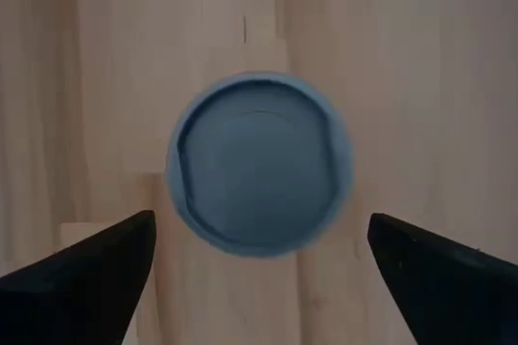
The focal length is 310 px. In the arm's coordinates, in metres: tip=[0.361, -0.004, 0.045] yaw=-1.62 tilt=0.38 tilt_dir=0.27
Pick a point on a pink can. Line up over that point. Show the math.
Pink can: pixel (260, 164)
Where the gripper would land: (271, 227)
Offset right in the picture ≈ -0.003 m
Offset up in the picture ≈ 0.023 m
Picture right, in the arm's axes = (cos(yaw), sin(yaw)) = (cos(-1.62), sin(-1.62)) = (-0.049, -0.999)
Picture up, in the arm's axes = (-sin(yaw), cos(yaw)) = (0.999, -0.049)
Move = offset right * picture right + offset up * picture up = -0.003 * (-0.049, -0.999) + 0.023 * (0.999, -0.049) = (0.023, 0.002) m
New position = tip + move = (0.361, -0.004) + (0.023, 0.002) = (0.384, -0.002) m
Distance to move = sqrt(0.023^2 + 0.002^2) = 0.023 m
Lined up before moving (within 0.02 m)? 0.023 >= 0.02, so no
